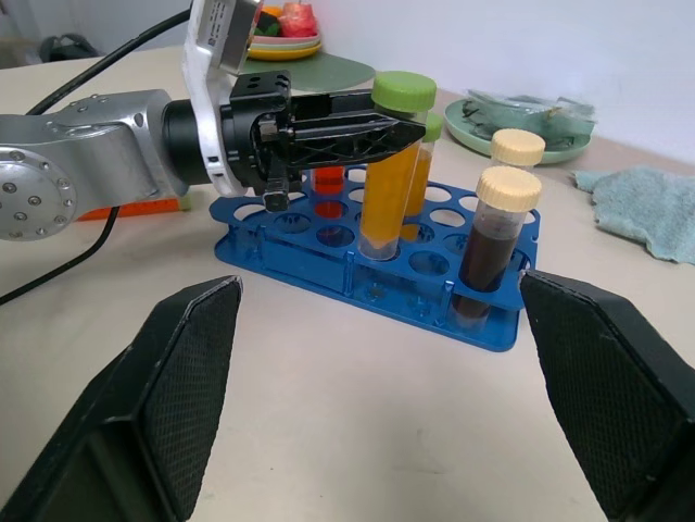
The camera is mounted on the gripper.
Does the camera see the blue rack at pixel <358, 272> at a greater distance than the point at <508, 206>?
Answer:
yes
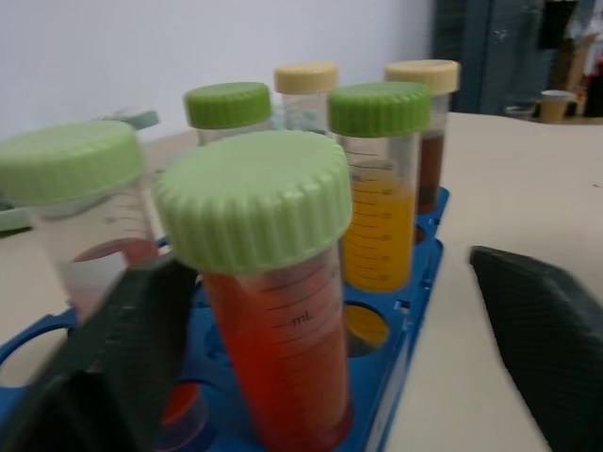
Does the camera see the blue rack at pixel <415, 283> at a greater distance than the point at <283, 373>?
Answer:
yes
